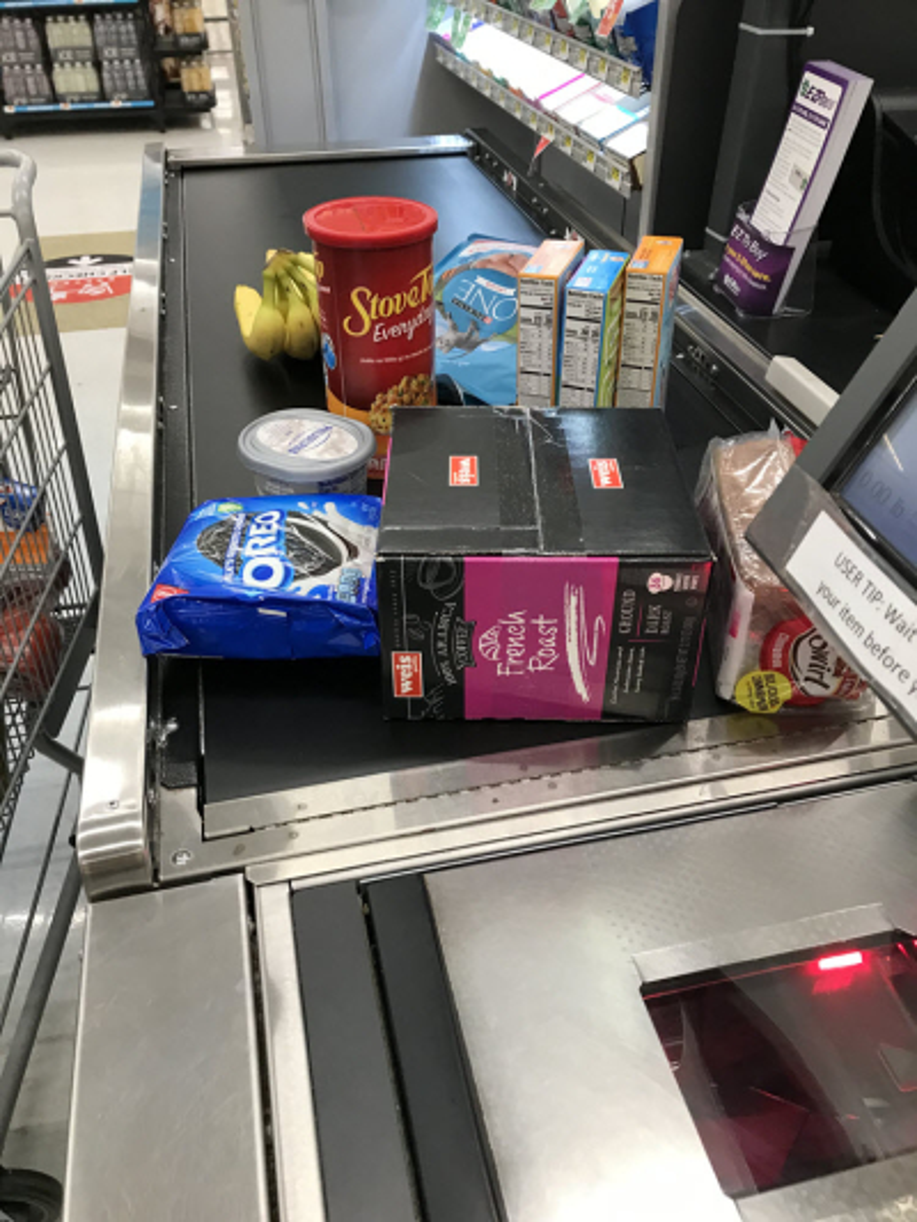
I'm trying to figure out if the weis french roast coffee box seen at (x=539, y=567) or the red stove top canister is closer to the camera. Which?
The weis french roast coffee box.

I'm trying to figure out if pixel (x=441, y=517) or the tub lid seen at (x=306, y=445) is closer to the camera. Which?
Pixel (x=441, y=517).

I'm trying to figure out if pixel (x=92, y=1005) or pixel (x=186, y=608) is closer to the camera. Which?
Pixel (x=92, y=1005).

Not the pixel distance, the real one: how far is the weis french roast coffee box seen at (x=539, y=567) from the tub lid seen at (x=306, y=445)? Answer in centimeters.
Roughly 30.2 centimetres.

distance the blue oreo package seen at (x=269, y=581) and the red stove top canister seen at (x=374, y=308)
Answer in centimeters.
Roughly 26.6 centimetres.

What depth would a depth sensor at the camera report for the blue oreo package seen at (x=269, y=581)? Answer in centimeters.
Roughly 103.2 centimetres.

From this vantage point, how far off is pixel (x=239, y=810)? Answer in centimeters.
Roughly 98.1 centimetres.

Pixel (x=92, y=1005) is how far from pixel (x=441, y=517)? Answer in centimeters.
Roughly 38.9 centimetres.

